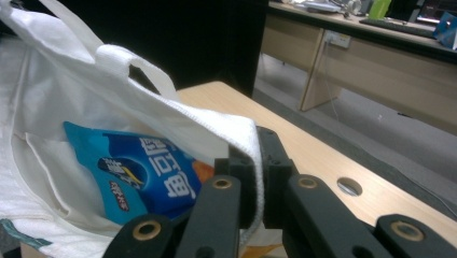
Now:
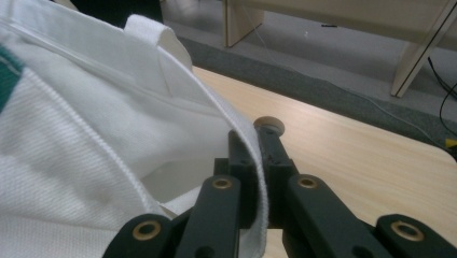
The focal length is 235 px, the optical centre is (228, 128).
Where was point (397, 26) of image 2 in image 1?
out of view
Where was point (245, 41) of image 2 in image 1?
[318, 109]
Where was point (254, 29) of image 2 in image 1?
[330, 101]
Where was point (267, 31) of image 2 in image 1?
[341, 106]
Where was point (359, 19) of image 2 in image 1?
[441, 119]
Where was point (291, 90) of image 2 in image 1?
hidden
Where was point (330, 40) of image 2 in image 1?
[404, 129]
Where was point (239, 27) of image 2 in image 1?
[316, 96]
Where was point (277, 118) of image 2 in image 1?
[356, 181]
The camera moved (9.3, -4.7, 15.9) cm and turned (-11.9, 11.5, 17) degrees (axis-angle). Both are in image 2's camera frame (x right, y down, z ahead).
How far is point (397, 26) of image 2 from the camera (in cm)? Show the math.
Match in image 1: out of view, so can't triangulate
Estimated depth ≈ 118.3 cm
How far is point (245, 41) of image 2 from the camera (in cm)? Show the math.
Match in image 1: (318, 109)
Lens distortion: small
Without the rotation = (318, 109) rotated by (11.9, -11.5, -17) degrees = (254, 42)
Parallax in x = 254 − 245 = 9 px, too small to triangulate
Estimated depth ≈ 187.6 cm
